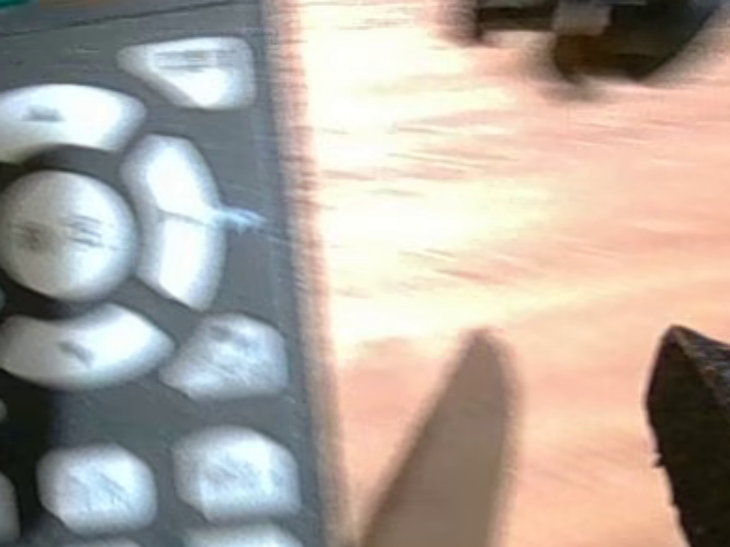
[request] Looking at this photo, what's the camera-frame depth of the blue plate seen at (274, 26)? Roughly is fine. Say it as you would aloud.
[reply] not in this picture
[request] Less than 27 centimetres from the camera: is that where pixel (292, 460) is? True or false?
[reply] true
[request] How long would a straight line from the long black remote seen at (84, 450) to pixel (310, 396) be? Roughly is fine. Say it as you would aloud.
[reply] three centimetres
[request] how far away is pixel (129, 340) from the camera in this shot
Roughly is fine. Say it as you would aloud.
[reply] fourteen centimetres
